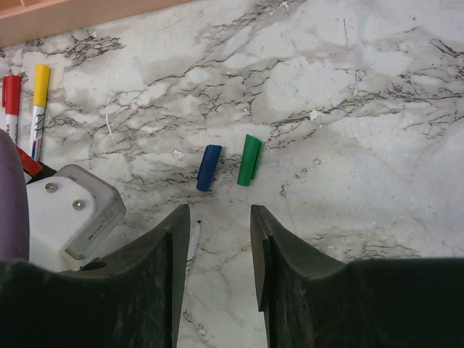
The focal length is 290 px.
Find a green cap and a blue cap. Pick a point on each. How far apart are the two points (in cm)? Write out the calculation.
Green cap: pixel (254, 145), depth ≈ 22.9 cm
Blue cap: pixel (212, 155), depth ≈ 23.9 cm
Offset across the image ≈ 3.5 cm
Depth offset = 23.9 − 22.9 = 1.0 cm
Straight-line distance = √(offset across the image² + depth offset²) = √(3.5² + 1.0²) = 3.6 cm
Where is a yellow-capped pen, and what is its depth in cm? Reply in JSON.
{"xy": [42, 70], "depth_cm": 28.4}
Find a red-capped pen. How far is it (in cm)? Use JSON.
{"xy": [11, 83], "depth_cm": 29.6}
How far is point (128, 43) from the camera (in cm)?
26.6
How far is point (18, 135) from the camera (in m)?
0.31
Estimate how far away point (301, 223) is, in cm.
23.2
